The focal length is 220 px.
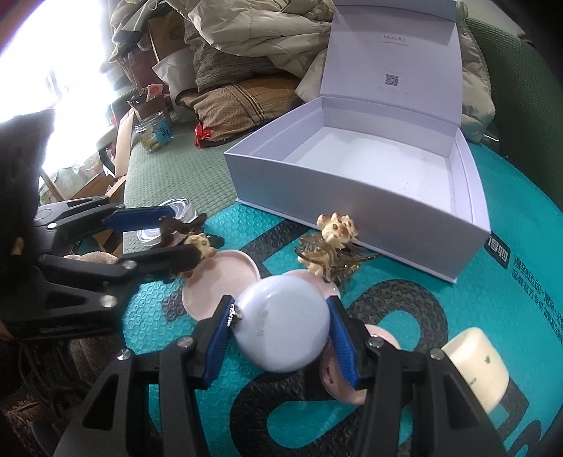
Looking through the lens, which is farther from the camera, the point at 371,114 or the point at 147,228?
the point at 371,114

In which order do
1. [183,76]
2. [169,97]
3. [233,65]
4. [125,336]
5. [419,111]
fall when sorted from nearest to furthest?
1. [125,336]
2. [419,111]
3. [233,65]
4. [183,76]
5. [169,97]

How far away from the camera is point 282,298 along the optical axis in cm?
10.2

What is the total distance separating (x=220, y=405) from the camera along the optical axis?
107 mm

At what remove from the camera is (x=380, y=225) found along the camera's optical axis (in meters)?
0.140

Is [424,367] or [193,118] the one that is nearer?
[424,367]

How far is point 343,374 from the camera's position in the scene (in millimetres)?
77

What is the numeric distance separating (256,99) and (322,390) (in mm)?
426

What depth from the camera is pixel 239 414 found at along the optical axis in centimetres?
10.2

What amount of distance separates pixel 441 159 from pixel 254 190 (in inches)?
10.30

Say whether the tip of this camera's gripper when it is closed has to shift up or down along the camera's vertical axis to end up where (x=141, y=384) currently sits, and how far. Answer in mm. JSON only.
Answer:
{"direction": "down", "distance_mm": 18}

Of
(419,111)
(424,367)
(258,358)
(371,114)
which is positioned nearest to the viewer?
(424,367)

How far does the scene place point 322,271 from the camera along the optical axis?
0.137m

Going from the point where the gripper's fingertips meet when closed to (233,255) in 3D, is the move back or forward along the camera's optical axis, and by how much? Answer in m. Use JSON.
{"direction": "forward", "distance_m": 0.024}

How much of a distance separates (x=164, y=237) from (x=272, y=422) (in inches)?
5.92

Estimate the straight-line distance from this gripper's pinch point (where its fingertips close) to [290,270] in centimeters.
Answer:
4.0

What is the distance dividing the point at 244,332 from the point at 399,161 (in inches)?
10.24

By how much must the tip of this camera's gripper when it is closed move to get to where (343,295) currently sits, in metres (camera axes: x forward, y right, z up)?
(0.018, 0.044, -0.001)

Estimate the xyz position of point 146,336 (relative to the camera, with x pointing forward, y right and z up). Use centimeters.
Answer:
(14.1, -10.8, -7.6)

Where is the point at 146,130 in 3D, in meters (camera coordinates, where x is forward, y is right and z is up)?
(0.368, -0.296, 0.251)

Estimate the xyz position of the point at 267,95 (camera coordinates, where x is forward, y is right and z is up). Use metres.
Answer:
(0.339, -0.022, 0.279)

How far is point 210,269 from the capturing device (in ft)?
0.491

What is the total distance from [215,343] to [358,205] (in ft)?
0.396

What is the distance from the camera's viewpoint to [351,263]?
131 mm

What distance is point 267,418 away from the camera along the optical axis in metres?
0.100

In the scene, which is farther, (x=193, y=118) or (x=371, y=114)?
(x=193, y=118)
